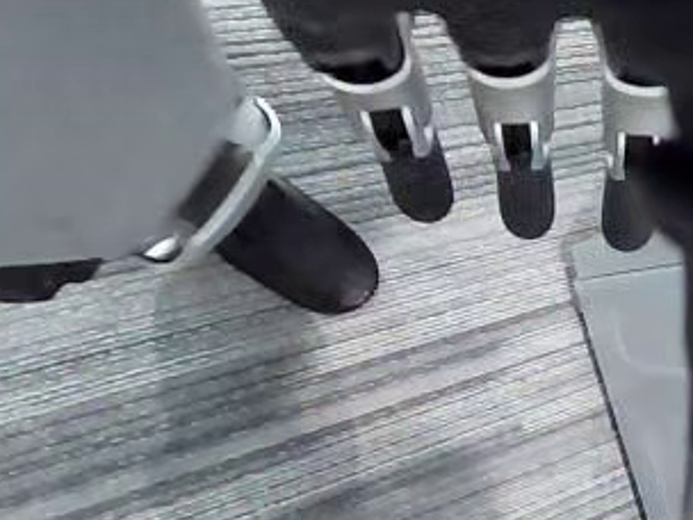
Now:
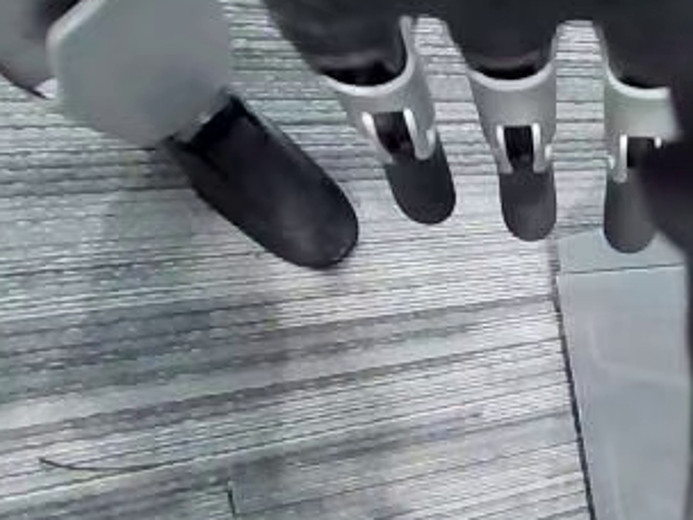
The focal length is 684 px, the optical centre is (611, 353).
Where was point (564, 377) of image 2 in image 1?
[594, 379]
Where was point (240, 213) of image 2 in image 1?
[265, 270]
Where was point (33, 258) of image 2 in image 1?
[79, 344]
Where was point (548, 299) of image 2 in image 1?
[568, 306]
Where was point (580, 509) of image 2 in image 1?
[628, 504]
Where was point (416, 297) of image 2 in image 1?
[443, 324]
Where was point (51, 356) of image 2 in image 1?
[111, 434]
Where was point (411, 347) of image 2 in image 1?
[445, 373]
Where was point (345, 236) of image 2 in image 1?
[367, 279]
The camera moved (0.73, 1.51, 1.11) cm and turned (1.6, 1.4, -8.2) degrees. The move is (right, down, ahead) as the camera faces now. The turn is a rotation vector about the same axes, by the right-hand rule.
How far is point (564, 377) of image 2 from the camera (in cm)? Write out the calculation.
In image 1: (594, 379)
Lens distortion: small
With the camera's turn undone = (594, 379) rotated by (-1.6, -1.4, 8.2) degrees = (572, 394)
Shift in y = 394 − 377 = 17 px
Pixels from centre = 394 − 353 = 41 px
Depth = (focal length × move down − pixels from centre × move ahead) ÷ shift = (684 × 1.51 − 41 × 1.11) ÷ 17 = (1032.84 − 45.51) ÷ 17 = 987.33 ÷ 17 = 58.1 cm
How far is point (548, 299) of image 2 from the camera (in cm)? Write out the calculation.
In image 1: (568, 306)
Lens distortion: small
With the camera's turn undone = (568, 306) rotated by (-1.6, -1.4, 8.2) degrees = (557, 318)
Shift in y = 318 − 299 = 19 px
Pixels from centre = 318 − 353 = -35 px
Depth = (focal length × move down − pixels from centre × move ahead) ÷ shift = (684 × 1.51 − (-35) × 1.11) ÷ 19 = (1032.84 − (-38.85)) ÷ 19 = 1071.69 ÷ 19 = 56.4 cm
